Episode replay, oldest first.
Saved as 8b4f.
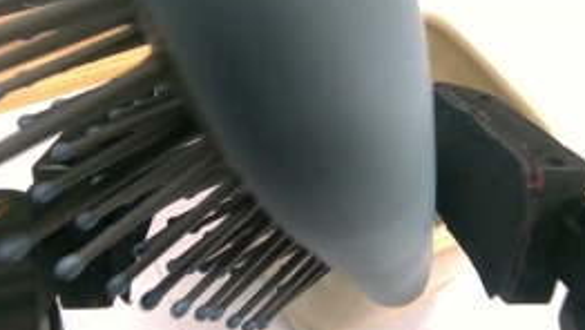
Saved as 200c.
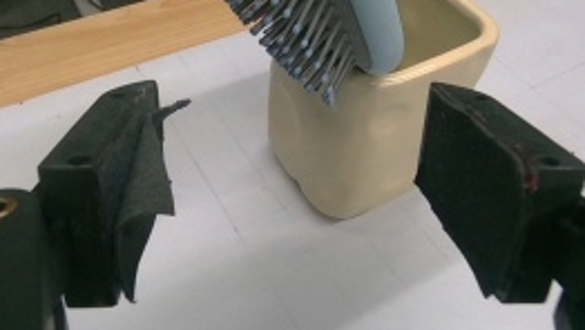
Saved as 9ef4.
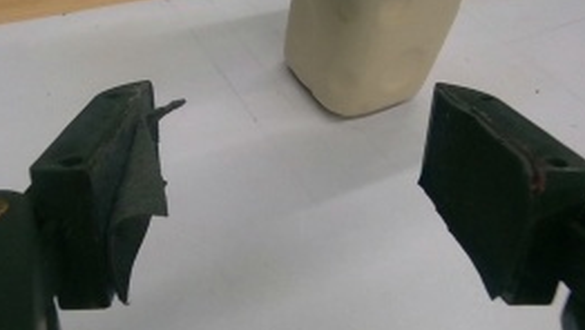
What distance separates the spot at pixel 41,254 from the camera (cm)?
6.8

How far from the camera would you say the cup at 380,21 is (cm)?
25.6

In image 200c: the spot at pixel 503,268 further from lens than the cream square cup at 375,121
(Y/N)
N

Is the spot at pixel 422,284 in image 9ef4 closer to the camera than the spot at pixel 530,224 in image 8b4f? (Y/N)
N

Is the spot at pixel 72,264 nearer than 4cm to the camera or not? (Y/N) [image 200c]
N

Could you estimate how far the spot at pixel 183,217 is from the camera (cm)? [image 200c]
26.9

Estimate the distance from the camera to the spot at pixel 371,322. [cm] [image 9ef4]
23.4

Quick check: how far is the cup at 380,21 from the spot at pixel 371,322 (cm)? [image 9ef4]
15.2

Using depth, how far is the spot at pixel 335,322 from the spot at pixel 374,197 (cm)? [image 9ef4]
8.1

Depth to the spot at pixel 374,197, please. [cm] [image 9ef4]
28.4

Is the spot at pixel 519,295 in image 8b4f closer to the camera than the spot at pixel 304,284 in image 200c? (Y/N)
Y

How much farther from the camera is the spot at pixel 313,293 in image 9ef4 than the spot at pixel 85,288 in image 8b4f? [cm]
15.6

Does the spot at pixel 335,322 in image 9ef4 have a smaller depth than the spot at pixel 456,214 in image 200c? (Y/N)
N

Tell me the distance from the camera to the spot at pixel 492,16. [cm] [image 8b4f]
33.9

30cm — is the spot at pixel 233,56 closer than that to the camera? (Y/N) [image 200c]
N

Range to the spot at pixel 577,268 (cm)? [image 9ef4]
8.0

